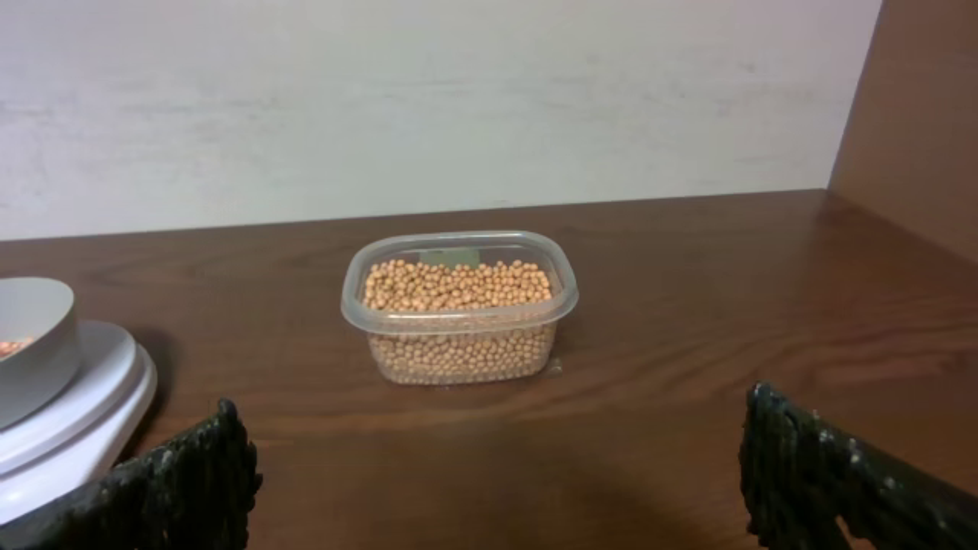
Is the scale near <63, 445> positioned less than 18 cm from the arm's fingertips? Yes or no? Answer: no
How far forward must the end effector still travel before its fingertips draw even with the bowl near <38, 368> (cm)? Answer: 15.7
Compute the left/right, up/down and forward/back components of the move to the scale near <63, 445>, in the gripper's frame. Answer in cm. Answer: left 24.4; down 13.7; forward 14.3
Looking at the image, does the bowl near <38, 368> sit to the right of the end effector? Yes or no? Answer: no
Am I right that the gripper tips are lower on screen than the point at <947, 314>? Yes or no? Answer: yes
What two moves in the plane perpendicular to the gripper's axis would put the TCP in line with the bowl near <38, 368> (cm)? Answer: left 25.4; down 9.5
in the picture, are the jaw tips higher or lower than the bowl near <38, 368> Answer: lower
